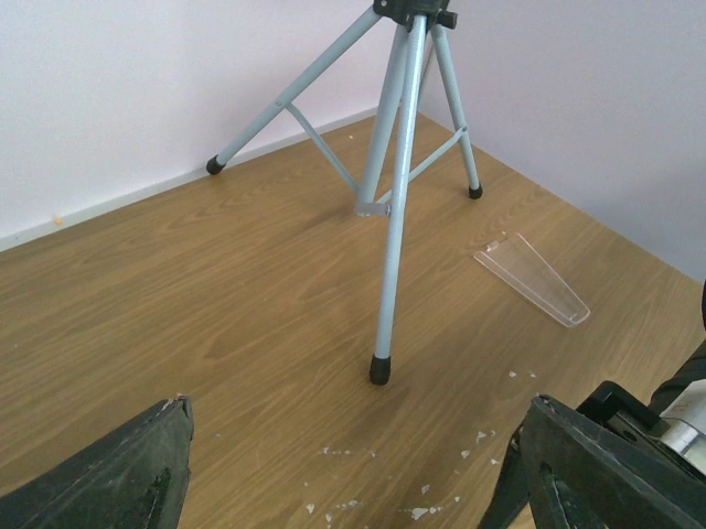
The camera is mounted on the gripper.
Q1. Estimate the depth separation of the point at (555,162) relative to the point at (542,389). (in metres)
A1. 0.274

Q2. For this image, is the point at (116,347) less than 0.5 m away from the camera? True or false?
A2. True

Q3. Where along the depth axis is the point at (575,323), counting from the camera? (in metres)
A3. 0.496

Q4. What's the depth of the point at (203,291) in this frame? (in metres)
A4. 0.437

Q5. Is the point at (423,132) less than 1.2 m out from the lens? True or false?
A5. True

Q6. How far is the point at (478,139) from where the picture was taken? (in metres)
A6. 0.782

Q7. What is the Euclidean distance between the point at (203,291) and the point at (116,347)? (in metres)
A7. 0.094

